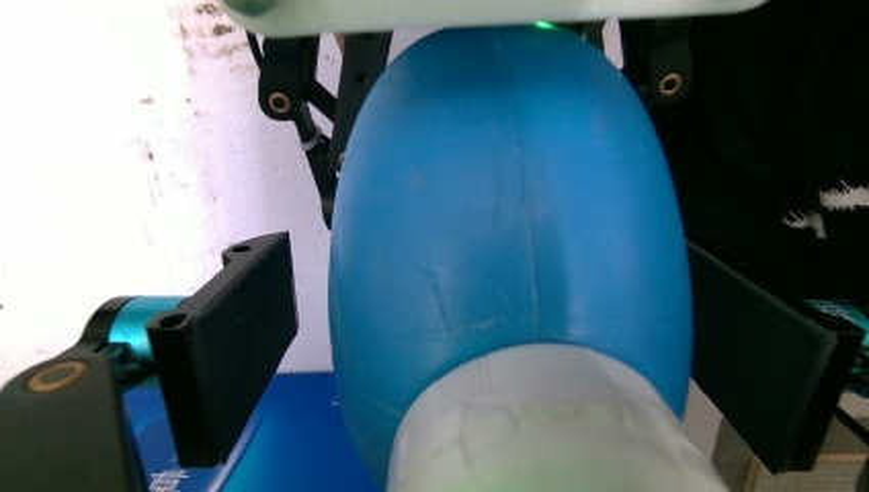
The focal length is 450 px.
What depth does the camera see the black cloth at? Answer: 32.6 cm.
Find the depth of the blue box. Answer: It's about 24.9 cm away.
